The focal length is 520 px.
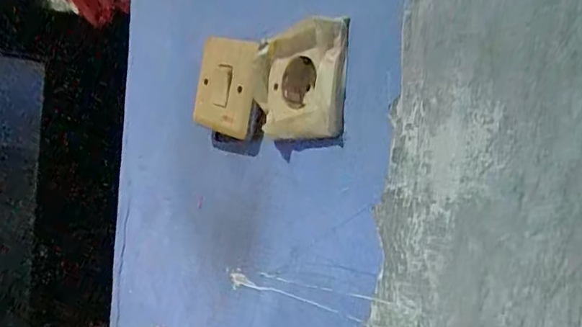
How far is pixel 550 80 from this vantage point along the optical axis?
245mm

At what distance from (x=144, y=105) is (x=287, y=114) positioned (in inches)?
12.41

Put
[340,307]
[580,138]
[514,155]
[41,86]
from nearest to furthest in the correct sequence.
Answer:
[580,138] < [514,155] < [340,307] < [41,86]

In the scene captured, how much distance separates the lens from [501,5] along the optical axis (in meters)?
0.262

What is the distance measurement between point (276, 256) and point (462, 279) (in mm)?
162

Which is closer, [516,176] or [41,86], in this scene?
[516,176]

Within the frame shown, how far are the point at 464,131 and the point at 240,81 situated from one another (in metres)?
0.199

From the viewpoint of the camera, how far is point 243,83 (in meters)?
0.413

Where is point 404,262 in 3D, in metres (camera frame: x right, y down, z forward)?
(0.067, 0.058, 0.307)

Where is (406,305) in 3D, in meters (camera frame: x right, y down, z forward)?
(0.068, 0.083, 0.305)

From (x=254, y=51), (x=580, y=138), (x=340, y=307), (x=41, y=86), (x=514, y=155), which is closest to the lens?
(x=580, y=138)

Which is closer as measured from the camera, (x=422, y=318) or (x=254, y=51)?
(x=422, y=318)

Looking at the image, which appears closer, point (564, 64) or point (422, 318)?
point (564, 64)

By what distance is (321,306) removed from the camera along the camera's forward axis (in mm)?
361

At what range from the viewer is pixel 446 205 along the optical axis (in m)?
0.287

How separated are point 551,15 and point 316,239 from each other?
0.661 ft

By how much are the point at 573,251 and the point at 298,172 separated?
195 millimetres

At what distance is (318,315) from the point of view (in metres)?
0.364

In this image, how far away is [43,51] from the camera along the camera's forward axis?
5.834 feet

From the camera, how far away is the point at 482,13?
275 mm

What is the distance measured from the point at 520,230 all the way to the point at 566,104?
6.3 cm

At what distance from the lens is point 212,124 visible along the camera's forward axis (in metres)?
0.447

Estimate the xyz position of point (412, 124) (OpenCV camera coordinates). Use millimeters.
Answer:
(71, -23, 304)
